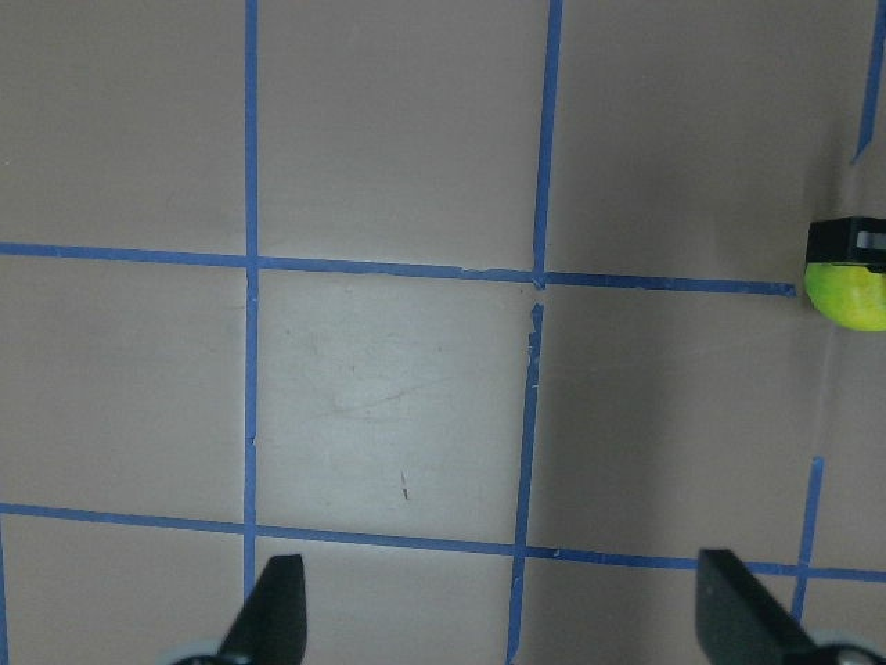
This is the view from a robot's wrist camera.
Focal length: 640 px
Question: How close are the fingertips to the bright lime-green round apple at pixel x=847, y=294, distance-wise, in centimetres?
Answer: Around 41.6 centimetres.

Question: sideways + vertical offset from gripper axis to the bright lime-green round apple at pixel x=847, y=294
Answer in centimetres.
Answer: 27.3 centimetres right and 5.2 centimetres up.

